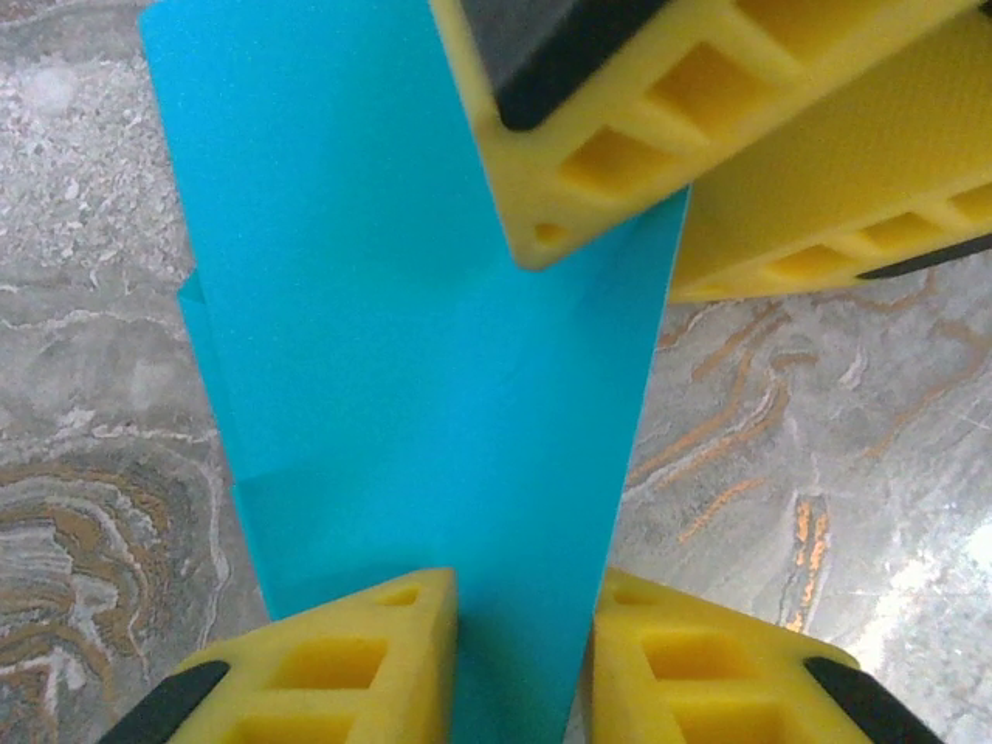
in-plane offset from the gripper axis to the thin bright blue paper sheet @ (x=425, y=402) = left by 0.02 metres, up by 0.02 metres
